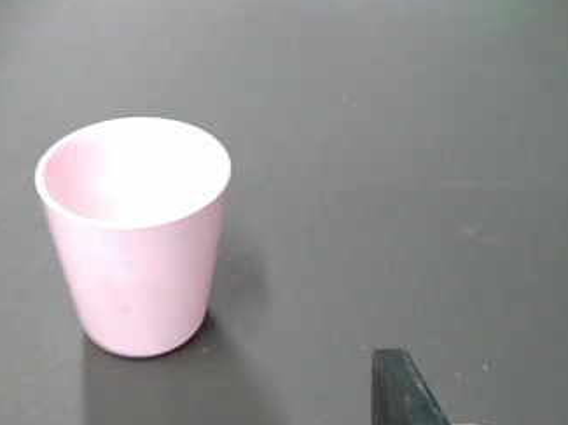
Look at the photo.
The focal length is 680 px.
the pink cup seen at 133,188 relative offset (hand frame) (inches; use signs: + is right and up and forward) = (-1, 1, 6)
